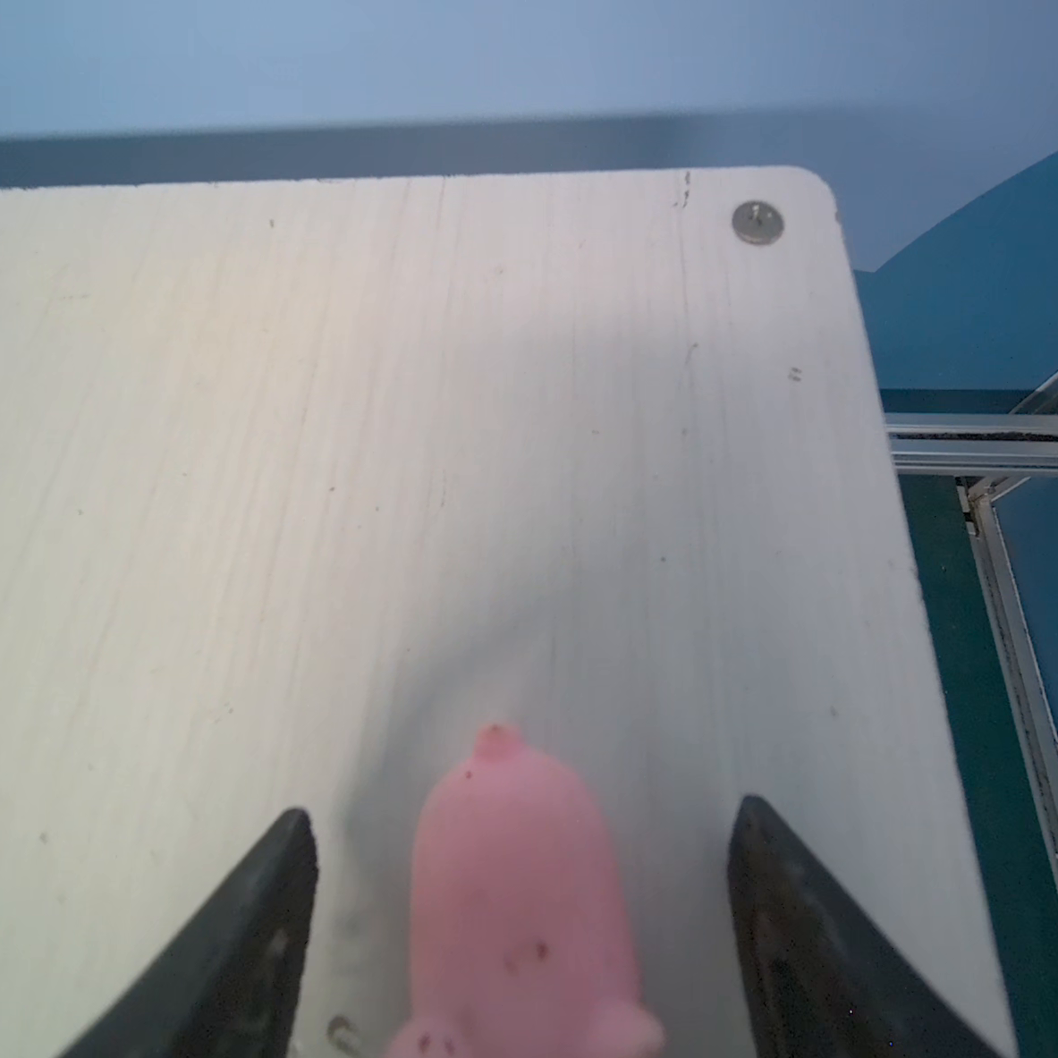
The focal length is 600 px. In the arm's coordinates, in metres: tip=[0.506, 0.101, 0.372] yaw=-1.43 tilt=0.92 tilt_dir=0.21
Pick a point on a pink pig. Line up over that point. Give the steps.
Pink pig: at (528, 892)
Spot straight below the gripper: (500, 834)
Error right in the picture ≈ 0.005 m
Error up in the picture ≈ -0.006 m
Picture right, in the arm's axes = (cos(yaw), sin(yaw)) = (cos(-1.43), sin(-1.43)) = (0.140, -0.990)
Picture up, in the arm's axes = (-sin(yaw), cos(yaw)) = (0.990, 0.140)
Move = error right × picture right + error up × picture up = 0.005 × (0.140, -0.990) + (-0.006) × (0.990, 0.140) = (-0.005, -0.006) m
Target = tip + move = (0.506, 0.101) + (-0.005, -0.006) = (0.501, 0.095) m
Distance to move = √((-0.005)² + (-0.006)²) = 0.008 m
Lined up already (within 0.02 m)? 0.008 < 0.02, so yes
